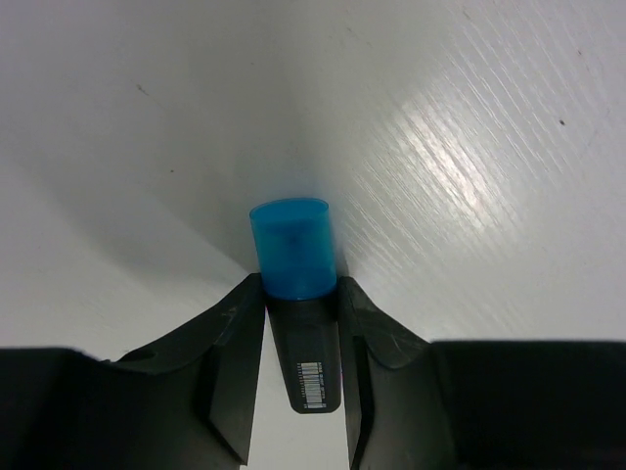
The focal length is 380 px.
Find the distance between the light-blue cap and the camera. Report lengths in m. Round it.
approximately 0.12 m
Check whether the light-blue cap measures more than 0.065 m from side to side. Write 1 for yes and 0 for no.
0
